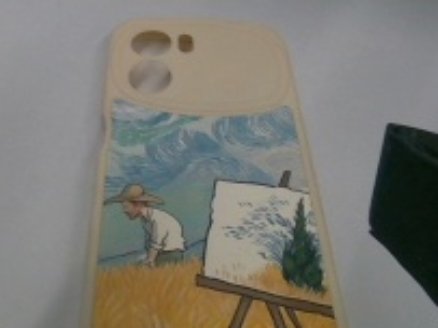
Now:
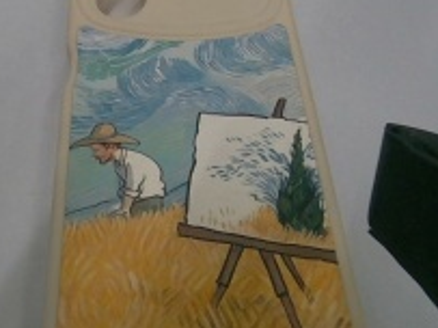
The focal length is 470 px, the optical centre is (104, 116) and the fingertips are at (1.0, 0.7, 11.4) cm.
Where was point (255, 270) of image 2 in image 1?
[262, 320]
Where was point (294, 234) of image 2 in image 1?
[296, 289]
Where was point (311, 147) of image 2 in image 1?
[312, 215]
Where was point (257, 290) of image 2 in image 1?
out of view
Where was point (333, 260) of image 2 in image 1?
[330, 314]
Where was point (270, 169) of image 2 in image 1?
[276, 232]
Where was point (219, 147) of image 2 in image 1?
[232, 210]
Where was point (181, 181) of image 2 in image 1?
[199, 238]
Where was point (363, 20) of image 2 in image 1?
[359, 106]
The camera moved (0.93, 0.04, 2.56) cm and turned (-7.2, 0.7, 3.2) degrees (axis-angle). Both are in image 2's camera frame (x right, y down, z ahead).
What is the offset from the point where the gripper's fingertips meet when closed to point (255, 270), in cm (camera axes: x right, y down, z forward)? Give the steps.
Match in image 1: (262, 320)
Lens distortion: small
Corrected for the turn = (262, 320) rotated by (7.2, -0.7, -3.2) degrees = (258, 244)
Parallax in y = 244 - 270 = -26 px
Pixels from centre = 244 - 116 = 128 px
Depth = (focal length * move down - pixels from centre * move ahead) / parallax = (470 * 0.04 - 128 * 2.56) / (-26) = (18.8 - 327.68) / (-26) = -308.88 / (-26) = 11.9 cm
Right of the camera = (x - centre x) * depth / focal length = (255 - 104) * 11.9 / 470 = 3.8 cm
Down from the camera = (y - centre y) * depth / focal length = (270 - 116) * 11.9 / 470 = 3.9 cm
Offset = (right, down, depth) - fingertips = (3.8, 3.9, 11.9) - (1.0, 0.7, 11.4) = (2.8, 3.2, 0.5) cm
Between the fingers? no
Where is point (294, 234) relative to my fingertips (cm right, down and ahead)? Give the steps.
Match in image 1: (296, 289)
Lens distortion: small
Corrected for the turn = (296, 289) rotated by (7.2, -0.7, -3.2) degrees = (290, 214)
Parallax in y = 214 - 234 = -20 px
Pixels from centre = 214 - 116 = 98 px
Depth = (focal length * move down - pixels from centre * move ahead) / parallax = (470 * 0.04 - 98 * 2.56) / (-20) = (18.8 - 250.88) / (-20) = -232.08 / (-20) = 11.6 cm
Right of the camera = (x - centre x) * depth / focal length = (294 - 104) * 11.6 / 470 = 4.7 cm
Down from the camera = (y - centre y) * depth / focal length = (234 - 116) * 11.6 / 470 = 2.9 cm
Offset = (right, down, depth) - fingertips = (4.7, 2.9, 11.6) - (1.0, 0.7, 11.4) = (3.7, 2.2, 0.2) cm
Between the fingers? no
